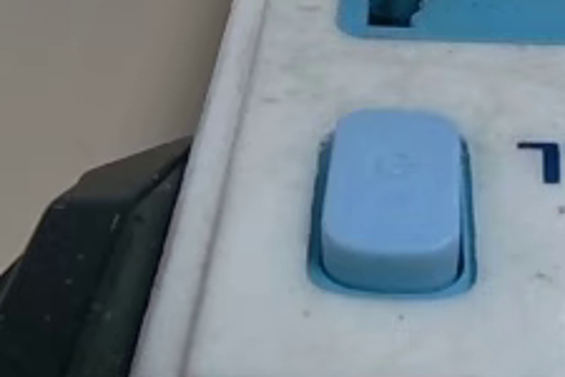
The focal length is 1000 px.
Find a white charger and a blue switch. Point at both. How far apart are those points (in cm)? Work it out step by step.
White charger: at (528, 343), depth ~ 7.1 cm
Blue switch: at (395, 207), depth ~ 7.6 cm
Offset across the image ~ 1.3 cm
Depth offset = 7.6 - 7.1 = 0.5 cm
Total distance = sqrt(offset across the image**2 + depth offset**2) = sqrt(1.3**2 + 0.5**2) = 1.4 cm
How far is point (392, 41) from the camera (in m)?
0.101
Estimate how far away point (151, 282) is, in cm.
7.8
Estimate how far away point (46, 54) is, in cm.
16.3
